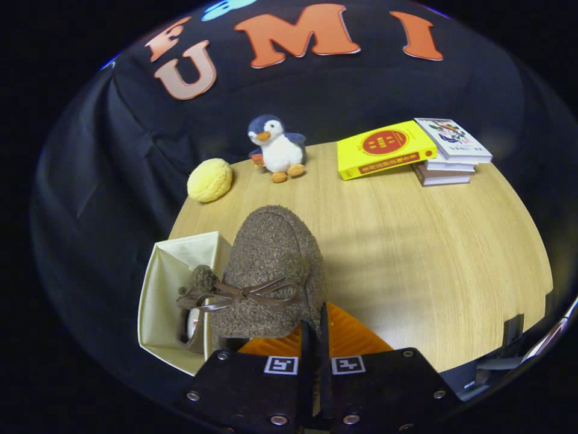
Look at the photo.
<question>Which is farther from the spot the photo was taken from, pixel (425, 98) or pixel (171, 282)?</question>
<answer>Pixel (425, 98)</answer>
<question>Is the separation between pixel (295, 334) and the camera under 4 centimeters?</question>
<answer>No</answer>
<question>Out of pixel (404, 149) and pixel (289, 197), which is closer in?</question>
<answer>Pixel (404, 149)</answer>
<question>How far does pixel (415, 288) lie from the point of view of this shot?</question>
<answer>Approximately 27.7 centimeters</answer>
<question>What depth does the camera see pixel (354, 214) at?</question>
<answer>Approximately 43.0 centimeters</answer>
